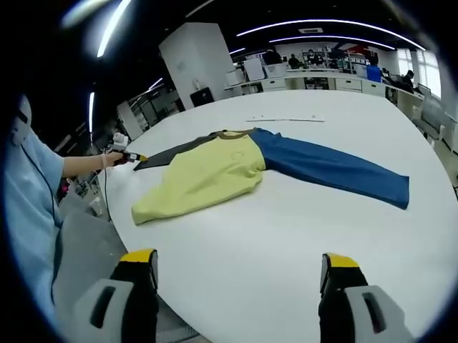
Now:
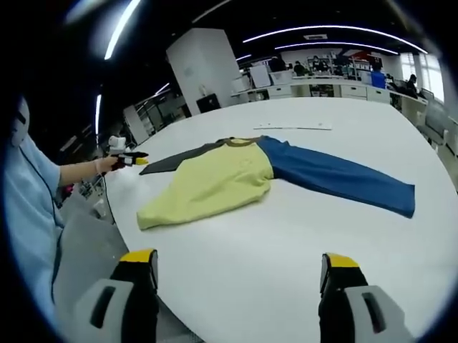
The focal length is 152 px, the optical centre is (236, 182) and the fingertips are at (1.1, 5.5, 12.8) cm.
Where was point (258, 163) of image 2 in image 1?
[250, 155]
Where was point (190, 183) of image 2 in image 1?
[183, 176]
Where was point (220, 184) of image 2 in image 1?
[213, 177]
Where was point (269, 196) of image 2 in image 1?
[261, 187]
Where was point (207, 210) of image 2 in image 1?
[201, 202]
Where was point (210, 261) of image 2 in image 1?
[205, 254]
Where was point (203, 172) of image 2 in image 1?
[196, 165]
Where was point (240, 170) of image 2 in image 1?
[232, 162]
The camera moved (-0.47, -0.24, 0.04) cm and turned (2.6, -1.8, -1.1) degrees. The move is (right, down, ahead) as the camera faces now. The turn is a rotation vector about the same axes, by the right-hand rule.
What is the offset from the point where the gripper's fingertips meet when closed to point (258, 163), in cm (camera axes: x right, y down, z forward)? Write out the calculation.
Match in image 1: (250, 155)
Lens distortion: small
Corrected for the turn = (250, 155) rotated by (-2.6, 1.8, 1.1) degrees = (255, 162)
Disparity in x = 255 − 258 = -3 px, too small to triangulate
Depth ≈ 30.5 cm
Right of the camera = (x − centre x) × depth ÷ focal length = (258 − 236) × 30.5 ÷ 152 = 4.4 cm
Down from the camera = (y − centre y) × depth ÷ focal length = (163 − 182) × 30.5 ÷ 152 = -3.8 cm
From the fingertips = (right, down, depth) − fingertips = (4.4, -3.8, 30.5) − (1.1, 5.5, 12.8) = (3.3, -9.3, 17.7) cm
If I closed now, would that point be between the fingertips? no
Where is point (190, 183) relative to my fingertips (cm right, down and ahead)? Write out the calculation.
Match in image 1: (183, 176)
Lens distortion: small
Corrected for the turn = (183, 176) rotated by (-2.6, 1.8, 1.1) degrees = (188, 182)
Disparity in x = 188 − 190 = -2 px, too small to triangulate
Depth ≈ 33.5 cm
Right of the camera ≈ -10.4 cm
Down from the camera ≈ 0.1 cm
From the fingertips = (right, down, depth) − fingertips = (-10.4, 0.1, 33.5) − (1.1, 5.5, 12.8) = (-11.5, -5.4, 20.7) cm
If I closed now, would that point be between the fingertips? no
